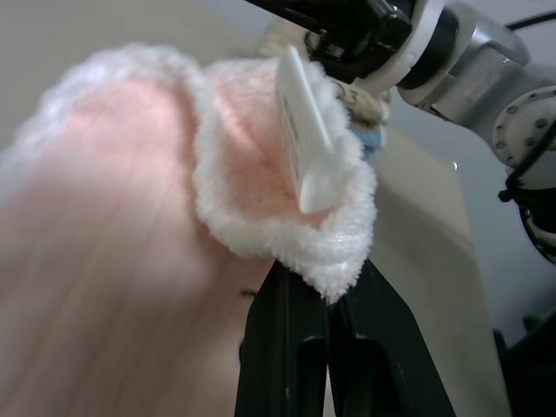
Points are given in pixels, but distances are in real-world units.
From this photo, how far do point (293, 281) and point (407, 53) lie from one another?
18.0 cm

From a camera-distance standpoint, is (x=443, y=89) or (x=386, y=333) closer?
(x=386, y=333)

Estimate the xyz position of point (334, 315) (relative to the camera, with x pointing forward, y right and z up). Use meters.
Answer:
(0.065, 0.010, -0.020)

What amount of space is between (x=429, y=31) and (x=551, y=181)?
12.9 cm

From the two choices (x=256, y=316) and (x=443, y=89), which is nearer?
(x=256, y=316)

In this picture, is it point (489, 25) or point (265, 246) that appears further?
point (489, 25)

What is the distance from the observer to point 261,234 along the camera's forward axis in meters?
0.075

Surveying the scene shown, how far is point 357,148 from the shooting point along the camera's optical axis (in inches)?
2.72

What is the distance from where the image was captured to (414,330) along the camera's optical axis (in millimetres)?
64

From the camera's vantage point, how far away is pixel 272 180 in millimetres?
92

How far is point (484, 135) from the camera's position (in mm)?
233

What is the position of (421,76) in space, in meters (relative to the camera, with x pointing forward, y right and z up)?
(0.215, 0.091, 0.086)

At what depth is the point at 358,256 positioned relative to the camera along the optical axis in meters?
0.066

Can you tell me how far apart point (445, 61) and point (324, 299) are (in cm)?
20.5

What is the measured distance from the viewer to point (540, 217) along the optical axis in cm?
24.7

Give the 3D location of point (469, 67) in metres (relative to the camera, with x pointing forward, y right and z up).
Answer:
(0.209, 0.118, 0.089)

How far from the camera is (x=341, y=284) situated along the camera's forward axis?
65 millimetres

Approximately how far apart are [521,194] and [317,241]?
240 mm

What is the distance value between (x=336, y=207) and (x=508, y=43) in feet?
0.701

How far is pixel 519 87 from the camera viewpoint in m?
0.210
